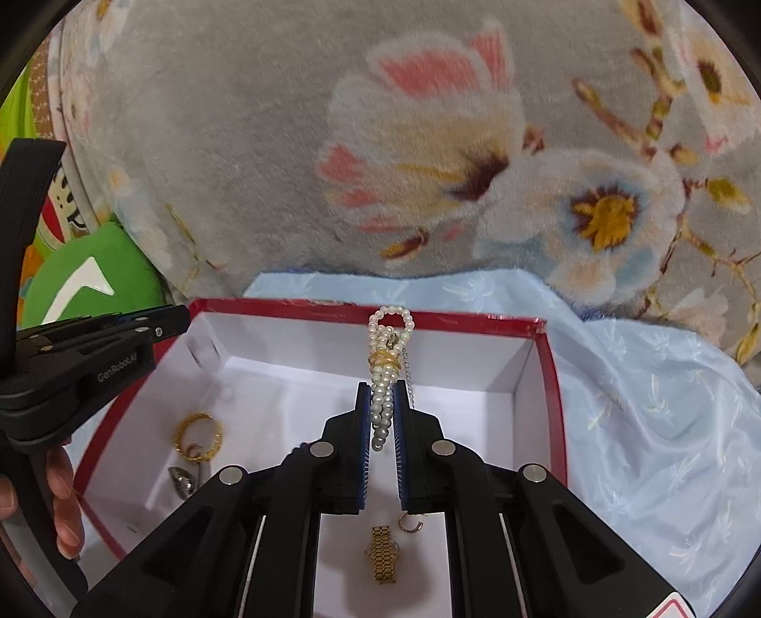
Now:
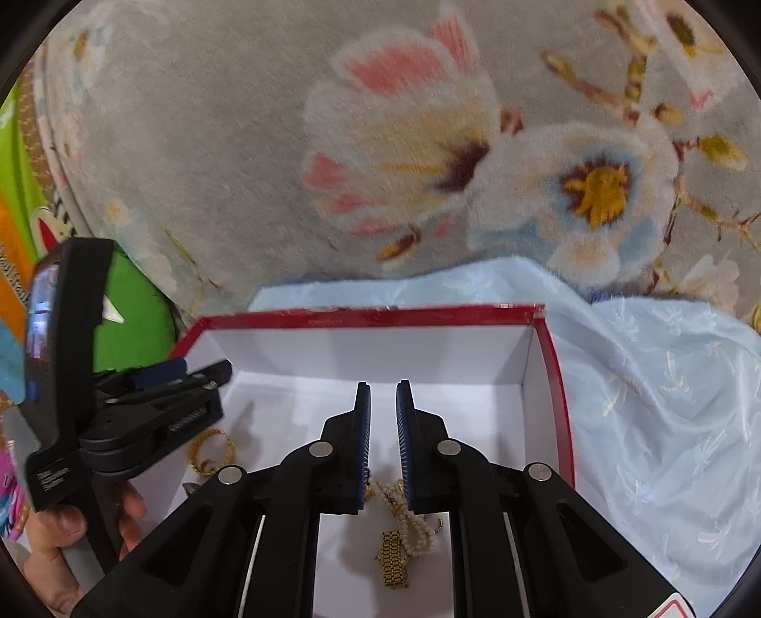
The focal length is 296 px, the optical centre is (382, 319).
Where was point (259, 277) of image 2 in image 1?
[258, 262]
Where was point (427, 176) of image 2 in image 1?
[444, 181]
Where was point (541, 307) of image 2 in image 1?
[543, 322]
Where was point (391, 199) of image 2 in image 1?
[405, 200]
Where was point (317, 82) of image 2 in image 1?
[349, 73]
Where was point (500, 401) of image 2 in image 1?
[490, 407]
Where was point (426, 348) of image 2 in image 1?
[426, 350]
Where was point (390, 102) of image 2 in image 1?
[419, 105]
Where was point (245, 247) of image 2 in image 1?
[247, 230]
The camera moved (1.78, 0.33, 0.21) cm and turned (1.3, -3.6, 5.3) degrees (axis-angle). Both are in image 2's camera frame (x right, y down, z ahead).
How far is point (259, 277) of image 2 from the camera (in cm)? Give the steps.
Same point in image 1: (258, 262)
Lens distortion: too large to triangulate
Depth ≈ 35.3 cm
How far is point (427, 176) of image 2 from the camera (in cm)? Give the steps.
Same point in image 1: (444, 181)
Lens distortion: too large to triangulate
Depth ≈ 21.7 cm
